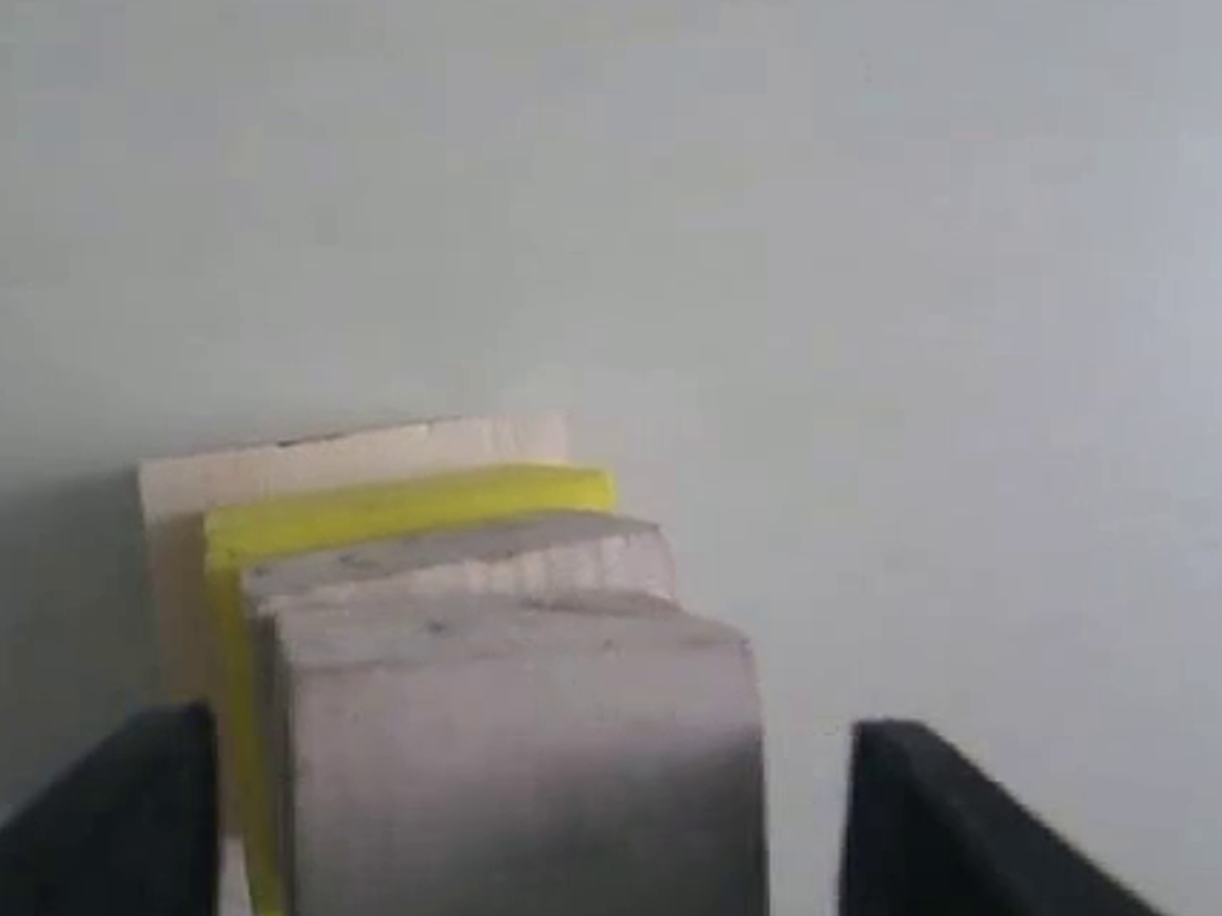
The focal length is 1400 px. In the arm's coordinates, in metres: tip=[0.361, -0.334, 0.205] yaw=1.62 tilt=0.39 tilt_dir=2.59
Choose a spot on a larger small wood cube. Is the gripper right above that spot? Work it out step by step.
Larger small wood cube: pixel (522, 800)
Spot straight below the gripper: (552, 818)
Gap right in the image: about -0.004 m
Gap up in the image: about 0.003 m
Image right, in the arm's axes = (cos(yaw), sin(yaw)) = (cos(1.62), sin(1.62)) = (-0.049, 0.999)
Image up, in the arm's axes = (-sin(yaw), cos(yaw)) = (-0.999, -0.049)
Move = gap right * image right + gap up * image up = -0.004 * (-0.049, 0.999) + 0.003 * (-0.999, -0.049) = (-0.003, -0.004) m
Goal = tip + move = (0.361, -0.334) + (-0.003, -0.004) = (0.358, -0.338) m
Distance to move = sqrt((-0.003)^2 + (-0.004)^2) = 0.005 m
Lined up (within 0.02 m)? 0.005 < 0.02, so yes
